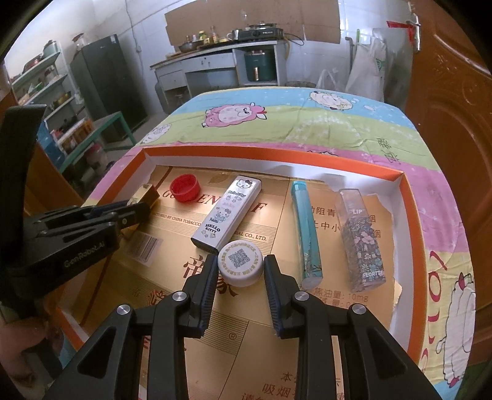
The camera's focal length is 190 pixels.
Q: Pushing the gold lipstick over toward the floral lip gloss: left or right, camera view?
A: Right
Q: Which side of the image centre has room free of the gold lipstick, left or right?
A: Right
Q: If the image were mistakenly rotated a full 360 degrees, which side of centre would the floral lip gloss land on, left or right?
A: Right
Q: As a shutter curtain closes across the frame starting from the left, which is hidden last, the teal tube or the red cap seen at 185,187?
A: The teal tube
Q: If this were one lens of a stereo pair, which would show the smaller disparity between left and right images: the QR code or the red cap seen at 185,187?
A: The red cap
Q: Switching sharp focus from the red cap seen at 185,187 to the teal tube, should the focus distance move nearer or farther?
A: Nearer
